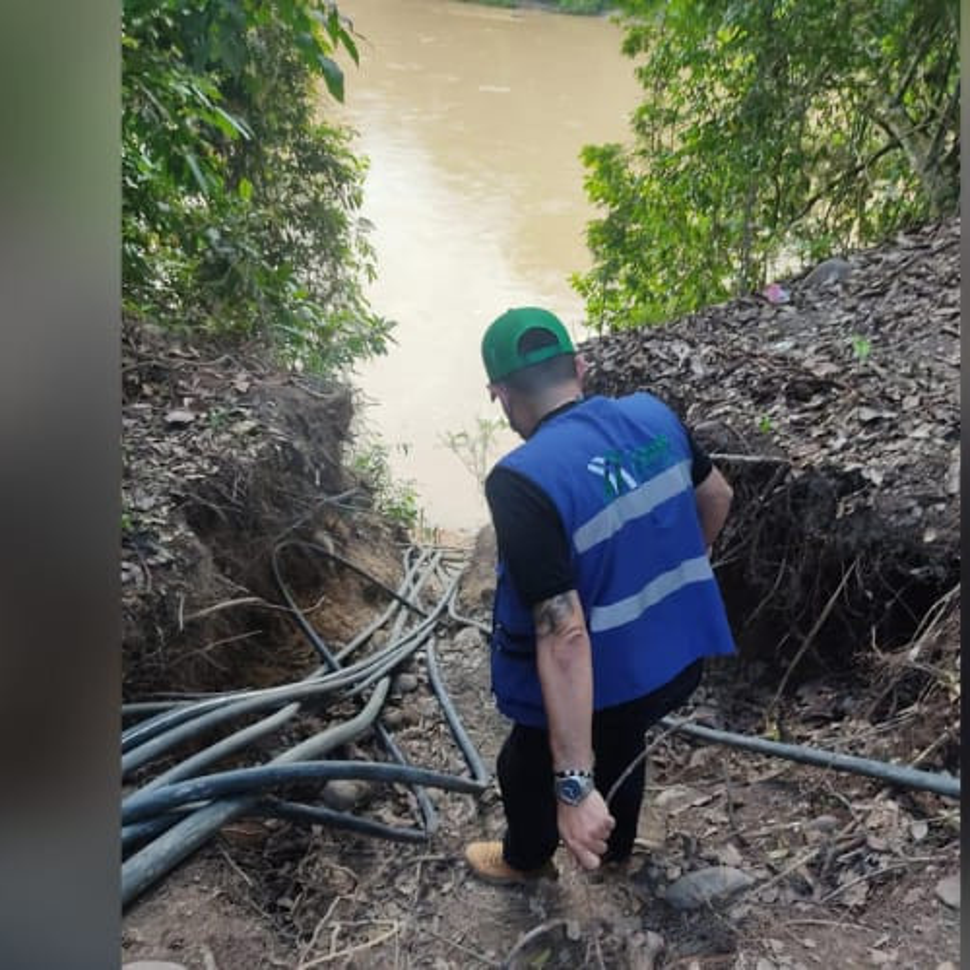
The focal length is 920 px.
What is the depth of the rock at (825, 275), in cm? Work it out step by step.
Opposite edges: (802, 280), (854, 267)
Physical size ≈ 30.3 cm
Size in pixels = √((854 − 802)² + (280 − 267)²) = 54 px
Depth = focal length × physical size ÷ size in pixels = 920 × 30.3 ÷ 54 = 516.2 cm
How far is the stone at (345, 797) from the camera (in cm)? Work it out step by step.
Opposite edges: (320, 793), (366, 795)
Physical size ≈ 14.0 cm
Size in pixels = √((366 − 320)² + (795 − 793)²) = 46 px
Depth = focal length × physical size ÷ size in pixels = 920 × 14.0 ÷ 46 = 280.0 cm
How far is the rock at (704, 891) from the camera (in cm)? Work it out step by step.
Opposite edges: (664, 897), (753, 877)
Physical size ≈ 22.4 cm
Size in pixels = √((753 − 664)² + (897 − 877)²) = 91 px
Depth = focal length × physical size ÷ size in pixels = 920 × 22.4 ÷ 91 = 226.5 cm
